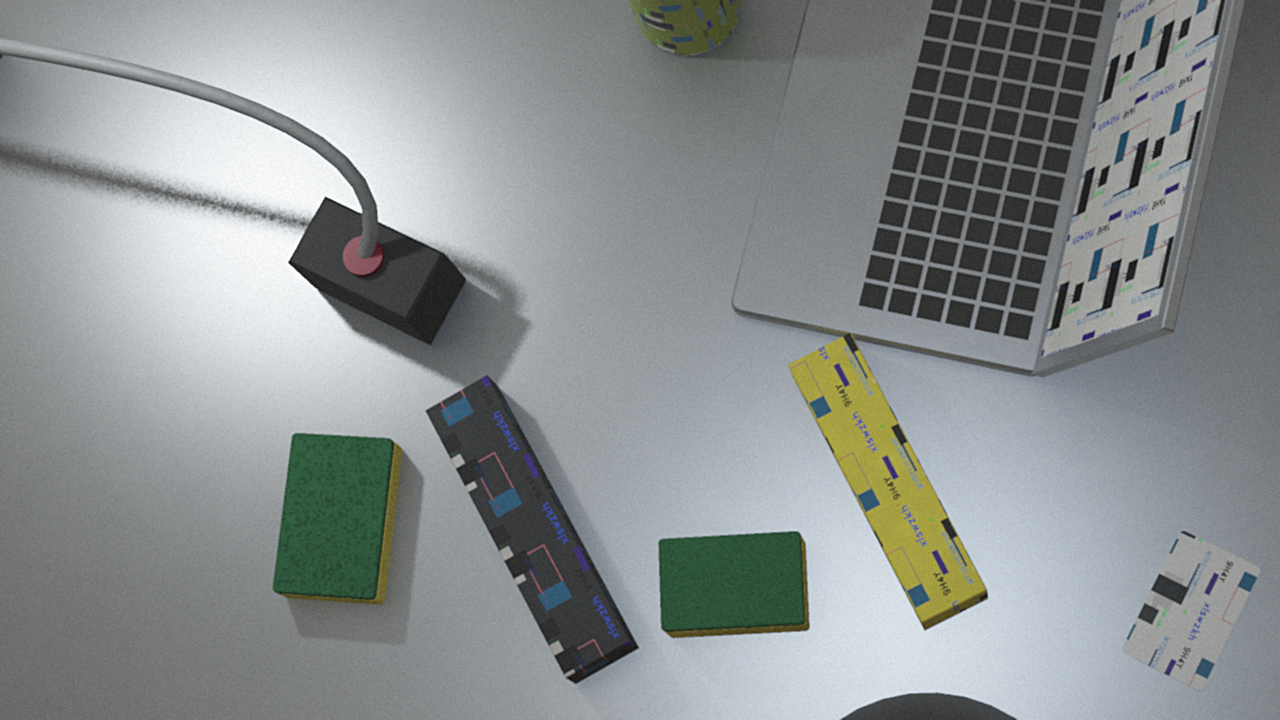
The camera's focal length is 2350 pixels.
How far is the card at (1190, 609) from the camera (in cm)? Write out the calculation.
Actual span ~ 8.6 cm
Edge pixels: (1160, 671), (1221, 549)
Span in pixels = sqrt((1221 - 1160)**2 + (671 - 549)**2) = 136 px
Depth = focal length * actual span / span in pixels = 2350 * 8.6 / 136 = 148.6 cm
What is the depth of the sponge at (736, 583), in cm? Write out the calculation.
Actual span ~ 9.3 cm
Edge pixels: (660, 588), (807, 580)
Span in pixels = sqrt((807 - 660)**2 + (588 - 580)**2) = 147 px
Depth = focal length * actual span / span in pixels = 2350 * 9.3 / 147 = 148.7 cm
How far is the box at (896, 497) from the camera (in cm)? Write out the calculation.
Actual span ~ 18.9 cm
Edge pixels: (819, 348), (957, 614)
Span in pixels = sqrt((957 - 819)**2 + (614 - 348)**2) = 300 px
Depth = focal length * actual span / span in pixels = 2350 * 18.9 / 300 = 148.1 cm
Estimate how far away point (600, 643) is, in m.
1.48
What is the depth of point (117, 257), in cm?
163.3
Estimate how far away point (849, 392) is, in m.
1.49
